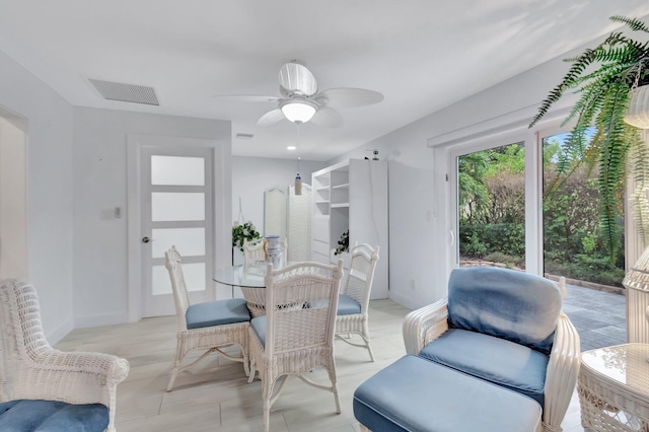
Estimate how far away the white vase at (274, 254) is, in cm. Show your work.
Endpoints: (272, 235), (277, 269)
Actual size ≈ 30.9 cm
Size in pixels = √((277 − 272)² + (269 − 235)²) = 34 px
Focal length ≈ 310 px
Depth = focal length × actual size / size in pixels = 310 × 30.9 / 34 = 281.7 cm
